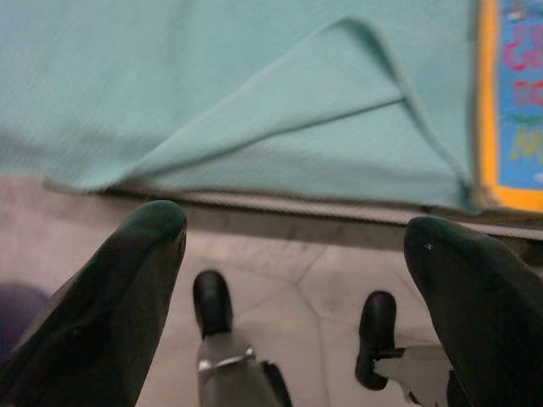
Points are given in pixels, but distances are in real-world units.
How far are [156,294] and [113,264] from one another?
0.049 ft

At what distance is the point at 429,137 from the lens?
23.2 centimetres

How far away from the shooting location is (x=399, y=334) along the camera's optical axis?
0.670 m

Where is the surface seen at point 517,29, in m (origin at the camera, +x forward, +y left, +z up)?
(0.235, -0.166, 0.122)

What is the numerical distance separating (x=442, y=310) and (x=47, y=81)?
0.792 ft

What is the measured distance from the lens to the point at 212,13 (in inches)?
8.72

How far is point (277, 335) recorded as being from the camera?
2.166 feet

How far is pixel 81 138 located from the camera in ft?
0.686

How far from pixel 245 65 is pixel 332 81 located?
0.057m

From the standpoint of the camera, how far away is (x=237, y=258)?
65.7 cm

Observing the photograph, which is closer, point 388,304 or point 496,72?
point 496,72

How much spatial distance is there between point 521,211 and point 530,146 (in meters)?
0.045

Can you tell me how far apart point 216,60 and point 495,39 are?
19.0 cm

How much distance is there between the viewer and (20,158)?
0.206m

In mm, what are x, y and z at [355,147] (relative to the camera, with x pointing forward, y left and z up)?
(231, -53, 40)

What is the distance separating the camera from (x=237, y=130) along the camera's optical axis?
218mm

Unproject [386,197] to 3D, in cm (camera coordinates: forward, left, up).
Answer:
(25.1, -8.0, 0.6)

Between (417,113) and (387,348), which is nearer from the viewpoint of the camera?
(417,113)

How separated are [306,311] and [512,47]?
21.30 inches

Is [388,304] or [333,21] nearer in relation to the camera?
[333,21]

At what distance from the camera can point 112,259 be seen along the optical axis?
67mm
